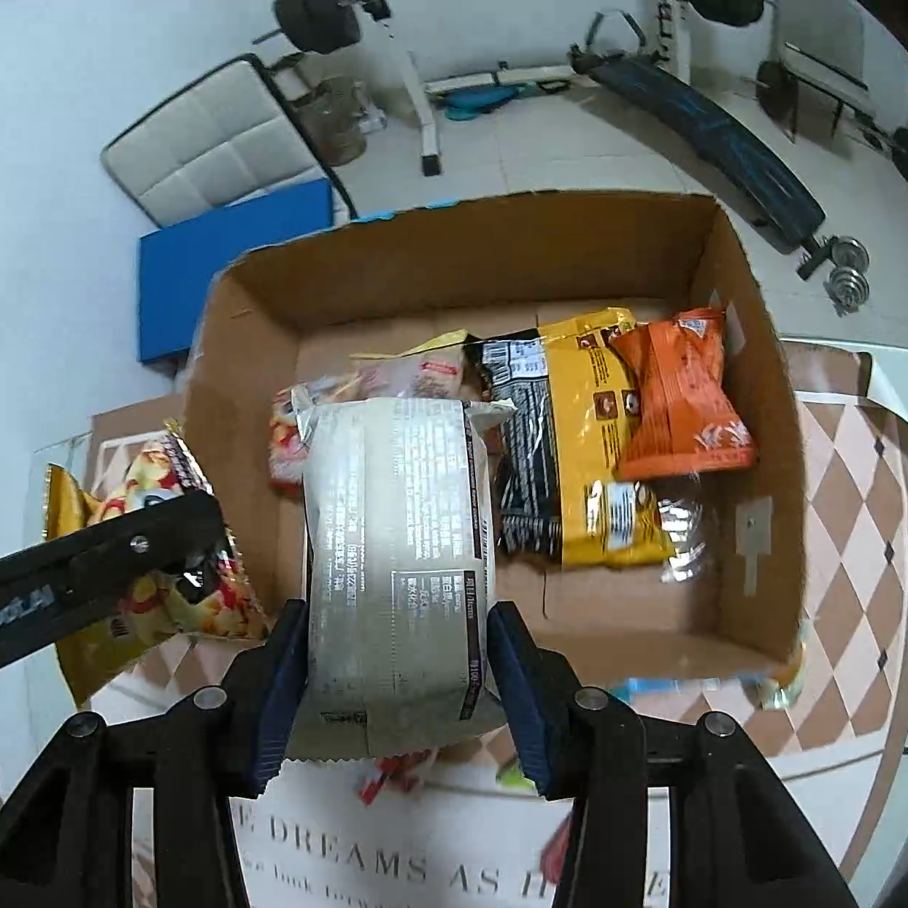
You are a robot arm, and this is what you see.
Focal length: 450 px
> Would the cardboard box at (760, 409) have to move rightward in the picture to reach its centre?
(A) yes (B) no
(B) no
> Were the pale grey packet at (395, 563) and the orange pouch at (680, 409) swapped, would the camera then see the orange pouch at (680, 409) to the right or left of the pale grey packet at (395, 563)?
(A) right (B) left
(B) left
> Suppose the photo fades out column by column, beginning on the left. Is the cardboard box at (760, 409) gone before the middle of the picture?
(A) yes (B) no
(B) no
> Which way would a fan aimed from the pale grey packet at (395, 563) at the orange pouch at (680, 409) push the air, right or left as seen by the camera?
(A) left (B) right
(B) right
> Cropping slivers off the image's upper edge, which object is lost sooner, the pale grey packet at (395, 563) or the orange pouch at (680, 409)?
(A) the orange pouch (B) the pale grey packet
(A) the orange pouch
